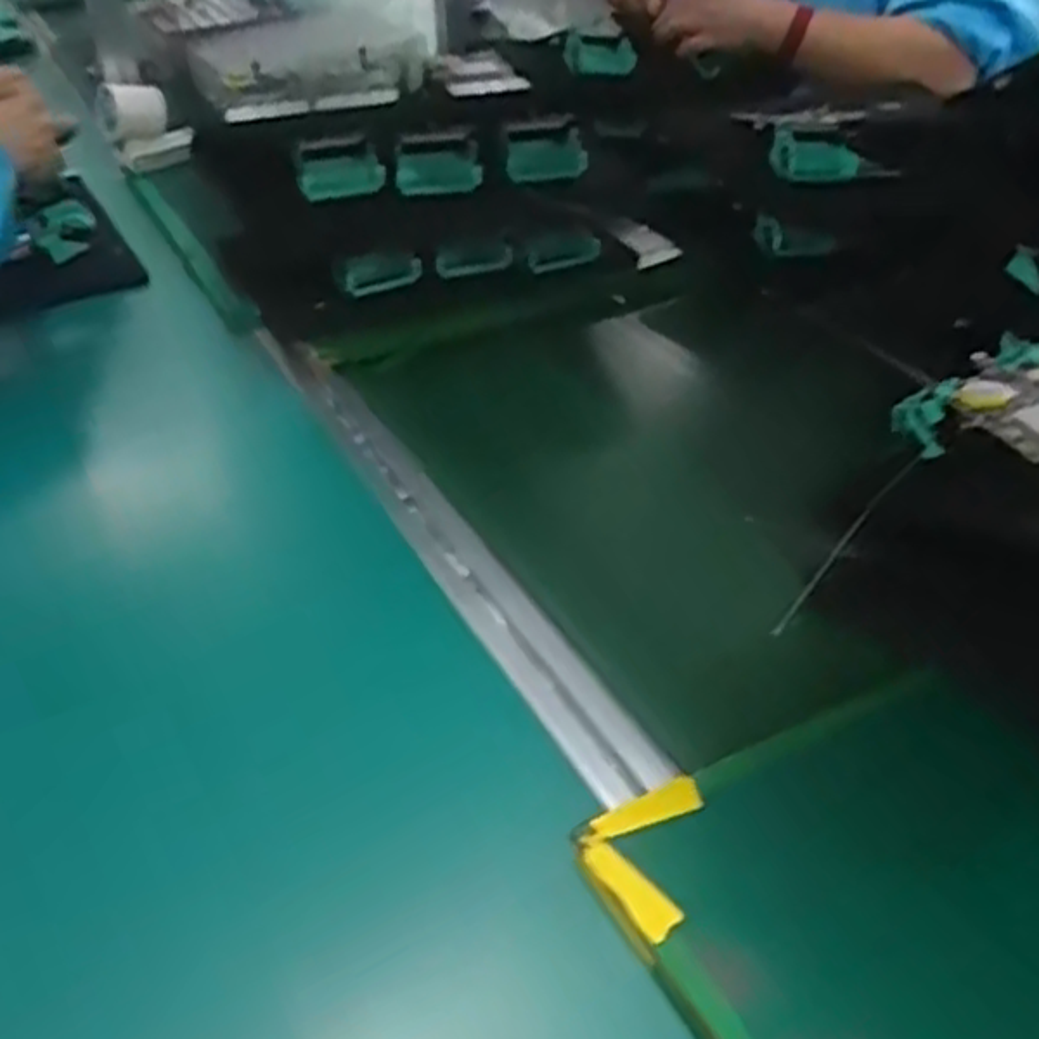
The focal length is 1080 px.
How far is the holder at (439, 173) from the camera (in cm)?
92.4
